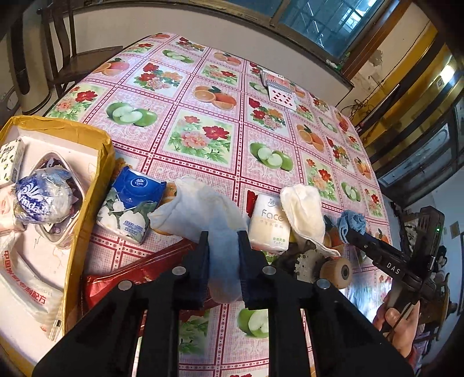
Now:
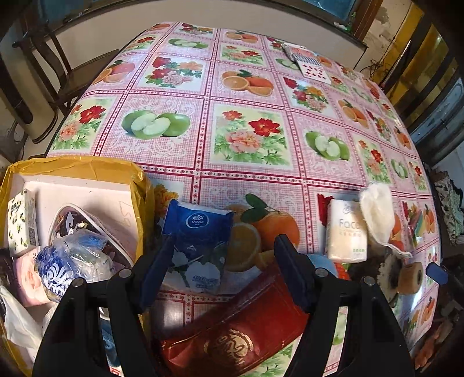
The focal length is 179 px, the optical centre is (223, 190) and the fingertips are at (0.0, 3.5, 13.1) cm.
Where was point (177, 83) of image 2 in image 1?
[157, 88]
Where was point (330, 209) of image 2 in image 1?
[256, 202]
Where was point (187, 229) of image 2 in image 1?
[130, 186]
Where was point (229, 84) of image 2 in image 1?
[198, 96]
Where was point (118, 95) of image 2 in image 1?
[110, 87]
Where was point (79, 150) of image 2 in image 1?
[70, 120]
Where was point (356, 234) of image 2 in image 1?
[278, 225]
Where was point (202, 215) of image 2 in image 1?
[143, 179]
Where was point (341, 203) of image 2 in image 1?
[266, 198]
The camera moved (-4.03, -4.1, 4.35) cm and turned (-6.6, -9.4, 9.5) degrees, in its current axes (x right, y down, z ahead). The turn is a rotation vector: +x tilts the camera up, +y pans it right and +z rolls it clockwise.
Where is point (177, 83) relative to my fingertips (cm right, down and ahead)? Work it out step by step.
Match in image 1: (157, 88)
Lens distortion: too large to triangulate
Depth by eye ≈ 23.4 cm
Right of the camera ≈ -6.9 cm
Down from the camera ≈ -16.3 cm
Offset = (right, down, depth) − fingertips = (-6.9, -16.3, 23.4) − (0.0, 3.5, 13.1) = (-6.9, -19.8, 10.3) cm
Between the fingers? no
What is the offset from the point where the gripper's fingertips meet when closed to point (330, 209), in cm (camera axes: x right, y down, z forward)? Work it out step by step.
Match in image 1: (256, 202)
Lens distortion: too large to triangulate
Depth by eye ≈ 16.8 cm
Right of the camera ≈ 11.6 cm
Down from the camera ≈ 2.1 cm
Offset = (right, down, depth) − fingertips = (11.6, 2.1, 16.8) − (0.0, 3.5, 13.1) = (11.6, -1.4, 3.7) cm
Between the fingers? no
